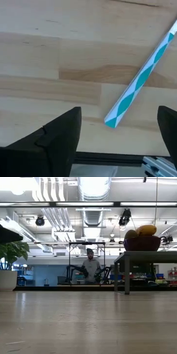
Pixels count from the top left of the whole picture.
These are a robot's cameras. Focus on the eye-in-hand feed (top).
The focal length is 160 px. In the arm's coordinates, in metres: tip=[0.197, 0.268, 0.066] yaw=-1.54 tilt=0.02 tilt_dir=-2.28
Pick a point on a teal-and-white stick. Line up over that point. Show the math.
Teal-and-white stick: at (146, 71)
Going straight down, the gripper lands at: (116, 79)
Error right in the picture ≈ 0.030 m
Error up in the picture ≈ 0.011 m
Picture right, in the arm's axes = (cos(yaw), sin(yaw)) = (cos(-1.54), sin(-1.54)) = (0.031, -1.000)
Picture up, in the arm's axes = (-sin(yaw), cos(yaw)) = (1.000, 0.031)
Move = error right · picture right + error up · picture up = 0.030 · (0.031, -1.000) + 0.011 · (1.000, 0.031) = (0.012, -0.030) m
Goal = tip + move = (0.197, 0.268) + (0.012, -0.030) = (0.209, 0.238) m
Distance to move = √(0.012² + (-0.030)²) = 0.032 m
Already lined up (within 0.02 m)? 0.032 ≥ 0.02, so no
